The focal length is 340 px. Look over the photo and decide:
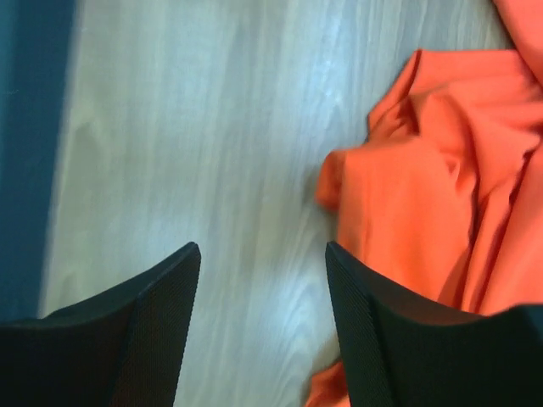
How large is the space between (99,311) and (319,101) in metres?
0.198

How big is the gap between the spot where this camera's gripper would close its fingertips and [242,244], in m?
0.090

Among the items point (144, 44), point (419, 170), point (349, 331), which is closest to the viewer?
point (349, 331)

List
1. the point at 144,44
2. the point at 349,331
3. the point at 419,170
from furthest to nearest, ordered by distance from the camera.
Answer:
the point at 144,44
the point at 419,170
the point at 349,331

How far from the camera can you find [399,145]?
193 millimetres

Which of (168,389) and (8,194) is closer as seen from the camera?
(168,389)

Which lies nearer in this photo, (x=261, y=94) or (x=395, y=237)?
(x=395, y=237)

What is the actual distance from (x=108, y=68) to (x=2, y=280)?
16.4 centimetres

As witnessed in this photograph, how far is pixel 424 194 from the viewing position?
8.04 inches

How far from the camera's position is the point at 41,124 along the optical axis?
8.83 inches

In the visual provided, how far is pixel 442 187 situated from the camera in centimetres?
20.5

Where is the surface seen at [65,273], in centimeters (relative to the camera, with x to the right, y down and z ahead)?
(-14.6, 4.7, 23.3)

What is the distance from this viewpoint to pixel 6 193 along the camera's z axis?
0.742 ft

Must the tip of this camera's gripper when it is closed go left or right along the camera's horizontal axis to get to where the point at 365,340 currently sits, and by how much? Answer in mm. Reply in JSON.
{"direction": "right", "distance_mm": 28}

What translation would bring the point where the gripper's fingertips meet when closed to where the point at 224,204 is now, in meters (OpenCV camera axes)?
(-0.029, -0.020, 0.086)

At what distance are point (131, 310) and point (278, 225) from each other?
16.4cm

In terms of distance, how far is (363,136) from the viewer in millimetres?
237

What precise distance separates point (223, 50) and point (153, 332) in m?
0.195

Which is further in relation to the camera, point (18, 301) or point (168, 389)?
point (18, 301)

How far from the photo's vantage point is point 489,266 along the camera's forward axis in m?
0.220

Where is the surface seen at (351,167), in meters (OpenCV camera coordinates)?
(0.043, -0.021, 0.184)

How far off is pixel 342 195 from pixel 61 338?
157 mm

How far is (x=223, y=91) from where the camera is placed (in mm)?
229

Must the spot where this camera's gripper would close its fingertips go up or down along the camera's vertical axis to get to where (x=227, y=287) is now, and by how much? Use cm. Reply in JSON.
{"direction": "down", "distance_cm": 3.9}

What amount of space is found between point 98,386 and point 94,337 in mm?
11

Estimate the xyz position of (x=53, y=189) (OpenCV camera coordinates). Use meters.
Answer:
(-0.151, -0.011, 0.228)

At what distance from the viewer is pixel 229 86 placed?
9.02 inches
